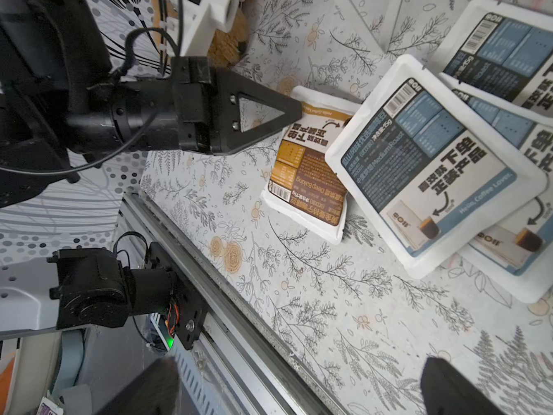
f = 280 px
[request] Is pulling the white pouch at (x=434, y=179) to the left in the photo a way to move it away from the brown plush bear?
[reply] no
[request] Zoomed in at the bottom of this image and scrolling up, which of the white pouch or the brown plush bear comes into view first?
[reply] the white pouch
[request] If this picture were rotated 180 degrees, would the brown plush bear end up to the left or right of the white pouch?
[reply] right
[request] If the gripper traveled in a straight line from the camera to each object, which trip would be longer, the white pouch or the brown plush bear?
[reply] the brown plush bear
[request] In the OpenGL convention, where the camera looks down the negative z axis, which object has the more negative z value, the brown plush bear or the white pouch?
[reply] the brown plush bear
